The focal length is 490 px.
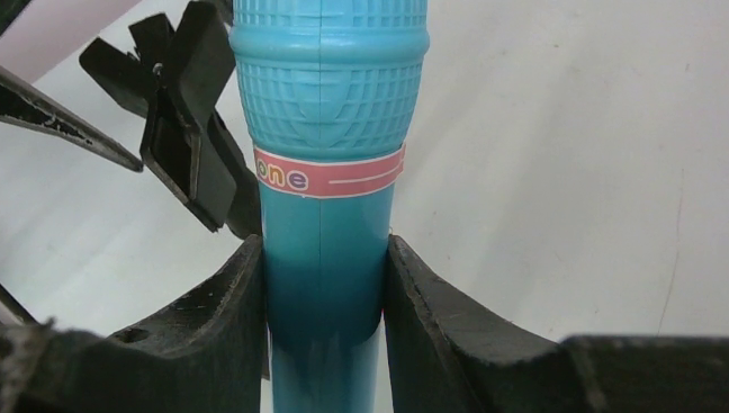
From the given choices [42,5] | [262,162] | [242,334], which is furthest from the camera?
[42,5]

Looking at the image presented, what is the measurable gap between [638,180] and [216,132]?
1.046 feet

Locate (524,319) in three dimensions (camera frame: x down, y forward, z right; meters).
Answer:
(0.071, 0.316, 0.101)

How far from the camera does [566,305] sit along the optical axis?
0.318m

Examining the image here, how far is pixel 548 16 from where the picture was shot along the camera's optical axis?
1.595 feet

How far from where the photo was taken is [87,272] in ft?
1.253

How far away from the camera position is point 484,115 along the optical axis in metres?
0.422

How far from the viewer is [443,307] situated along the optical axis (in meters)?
0.092

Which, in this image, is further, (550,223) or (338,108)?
(550,223)

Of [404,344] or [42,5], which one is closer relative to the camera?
[404,344]

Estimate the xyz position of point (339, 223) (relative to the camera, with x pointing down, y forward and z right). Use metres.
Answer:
(0.004, 0.109, -0.006)

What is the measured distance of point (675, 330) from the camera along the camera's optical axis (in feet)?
0.988

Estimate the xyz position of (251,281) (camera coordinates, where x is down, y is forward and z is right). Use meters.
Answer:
(0.017, 0.106, -0.025)

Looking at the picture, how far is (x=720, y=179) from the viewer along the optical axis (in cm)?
35.6

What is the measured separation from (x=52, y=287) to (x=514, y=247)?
1.193ft

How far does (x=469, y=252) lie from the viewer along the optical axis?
0.348m

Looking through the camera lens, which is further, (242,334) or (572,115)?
(572,115)

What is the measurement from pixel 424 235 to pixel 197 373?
1.011 feet

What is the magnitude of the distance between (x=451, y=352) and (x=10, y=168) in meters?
0.557

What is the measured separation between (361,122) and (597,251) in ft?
0.945

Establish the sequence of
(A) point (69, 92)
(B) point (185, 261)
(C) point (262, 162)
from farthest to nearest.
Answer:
(A) point (69, 92)
(B) point (185, 261)
(C) point (262, 162)

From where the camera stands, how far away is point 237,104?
1.557 feet

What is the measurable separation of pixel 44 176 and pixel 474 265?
41.7cm
